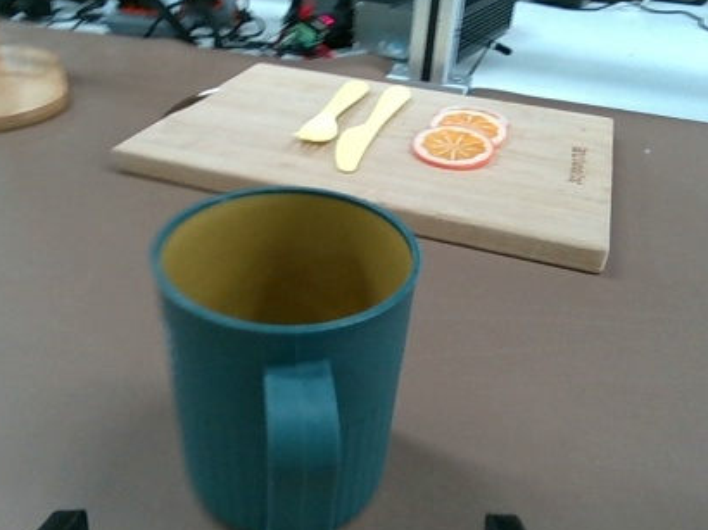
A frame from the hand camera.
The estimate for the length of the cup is 121 mm.
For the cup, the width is 72 mm.
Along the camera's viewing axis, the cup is 259 mm out.
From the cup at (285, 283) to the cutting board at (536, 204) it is 225 mm.
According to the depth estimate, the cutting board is 421 mm from the camera.
